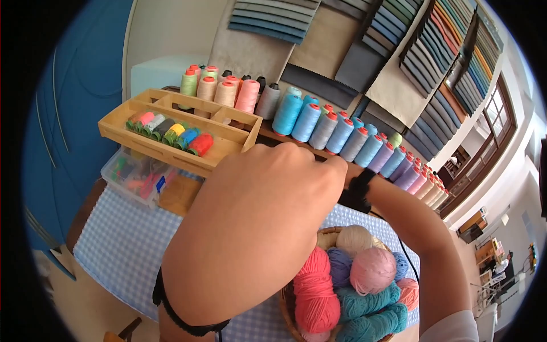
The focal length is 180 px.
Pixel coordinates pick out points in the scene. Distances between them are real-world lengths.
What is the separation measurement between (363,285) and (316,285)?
0.072 metres

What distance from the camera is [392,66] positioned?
345 millimetres

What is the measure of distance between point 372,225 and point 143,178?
63.4 centimetres

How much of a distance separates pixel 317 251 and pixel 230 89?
1.177ft

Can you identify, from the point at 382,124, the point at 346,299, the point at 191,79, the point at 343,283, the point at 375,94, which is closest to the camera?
the point at 346,299

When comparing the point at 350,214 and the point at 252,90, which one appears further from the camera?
the point at 350,214

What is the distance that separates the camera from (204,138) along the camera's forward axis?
24.3 centimetres

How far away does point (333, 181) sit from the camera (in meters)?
0.094

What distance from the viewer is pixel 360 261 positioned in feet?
0.735

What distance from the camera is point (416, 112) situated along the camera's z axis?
1.448 feet

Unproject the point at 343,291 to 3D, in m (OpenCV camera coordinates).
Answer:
(0.089, 0.176, 0.222)

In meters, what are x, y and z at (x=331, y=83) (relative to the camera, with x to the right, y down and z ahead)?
(0.136, -0.282, 0.455)

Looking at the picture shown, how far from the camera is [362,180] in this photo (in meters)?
0.302

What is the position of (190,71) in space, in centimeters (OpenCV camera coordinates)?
(-24.2, -27.2, 33.3)

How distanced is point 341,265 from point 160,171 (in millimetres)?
383

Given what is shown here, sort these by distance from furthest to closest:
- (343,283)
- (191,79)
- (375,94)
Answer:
(375,94)
(191,79)
(343,283)

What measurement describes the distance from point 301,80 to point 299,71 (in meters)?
0.035

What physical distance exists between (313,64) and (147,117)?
42.8cm

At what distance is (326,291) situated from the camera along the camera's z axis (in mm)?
205

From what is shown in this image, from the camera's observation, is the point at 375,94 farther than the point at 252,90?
Yes

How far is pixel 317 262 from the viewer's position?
232mm

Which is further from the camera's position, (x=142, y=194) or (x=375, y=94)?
(x=375, y=94)

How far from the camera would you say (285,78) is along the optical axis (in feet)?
1.535
